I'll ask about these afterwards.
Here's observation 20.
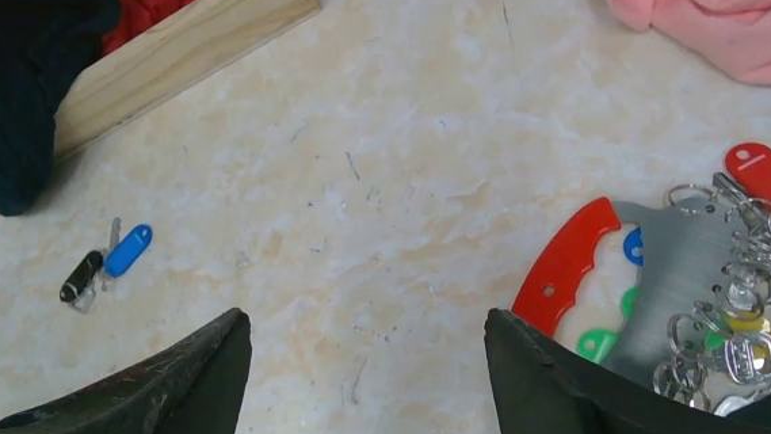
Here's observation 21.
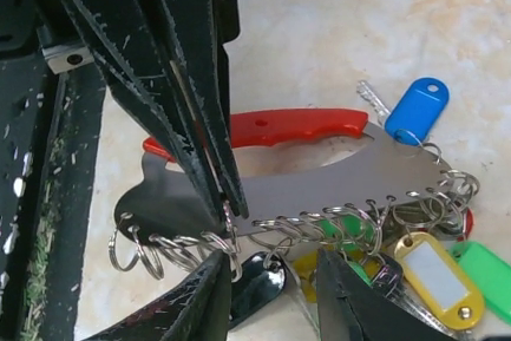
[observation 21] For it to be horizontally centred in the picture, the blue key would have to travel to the left.
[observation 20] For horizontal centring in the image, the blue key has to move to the right.
